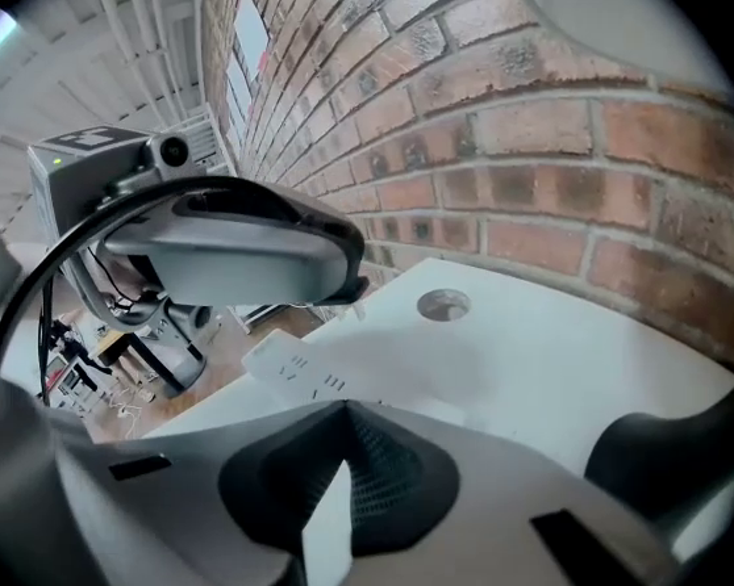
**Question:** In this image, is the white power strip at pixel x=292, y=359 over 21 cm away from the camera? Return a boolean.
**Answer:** False

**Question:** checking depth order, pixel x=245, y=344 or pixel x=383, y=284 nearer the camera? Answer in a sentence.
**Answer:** When pixel x=245, y=344 and pixel x=383, y=284 are compared by distance to the camera, the closer is pixel x=383, y=284.

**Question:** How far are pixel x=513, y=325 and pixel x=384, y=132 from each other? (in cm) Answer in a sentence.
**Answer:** Measured point to point, pixel x=513, y=325 and pixel x=384, y=132 are 30.0 cm apart.

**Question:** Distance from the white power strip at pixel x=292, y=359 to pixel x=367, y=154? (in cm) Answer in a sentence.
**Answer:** The distance from pixel x=367, y=154 to the white power strip at pixel x=292, y=359 is 33.4 cm.

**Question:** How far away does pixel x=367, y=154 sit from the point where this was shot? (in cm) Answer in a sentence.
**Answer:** The z-distance from the camera to pixel x=367, y=154 is 30.1 cm.

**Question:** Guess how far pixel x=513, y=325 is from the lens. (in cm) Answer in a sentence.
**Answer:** From the lens, pixel x=513, y=325 is about 16.4 cm away.

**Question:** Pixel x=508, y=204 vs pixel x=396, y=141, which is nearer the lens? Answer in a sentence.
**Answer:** Comparing pixel x=508, y=204 and pixel x=396, y=141, the smaller distance from the camera belongs to pixel x=508, y=204.

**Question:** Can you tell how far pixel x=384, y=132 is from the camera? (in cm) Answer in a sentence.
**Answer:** The depth of pixel x=384, y=132 is 24.9 cm.

